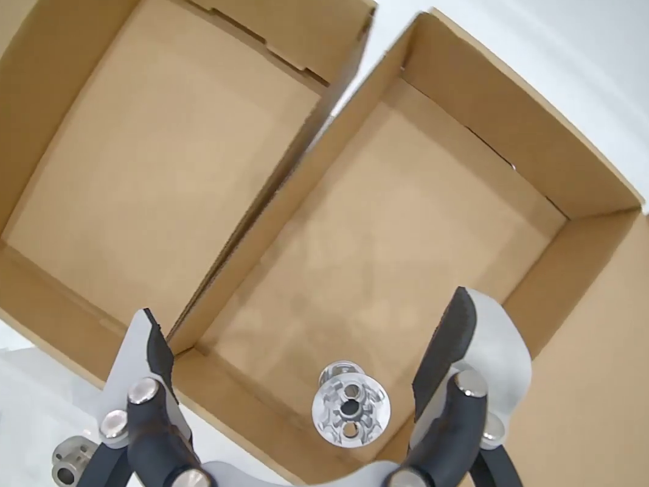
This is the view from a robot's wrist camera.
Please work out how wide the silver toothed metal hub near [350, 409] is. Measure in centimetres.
about 5.7 cm
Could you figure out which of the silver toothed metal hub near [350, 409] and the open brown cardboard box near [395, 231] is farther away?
the open brown cardboard box
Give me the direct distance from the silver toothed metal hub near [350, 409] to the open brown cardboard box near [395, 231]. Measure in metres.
about 0.153 m
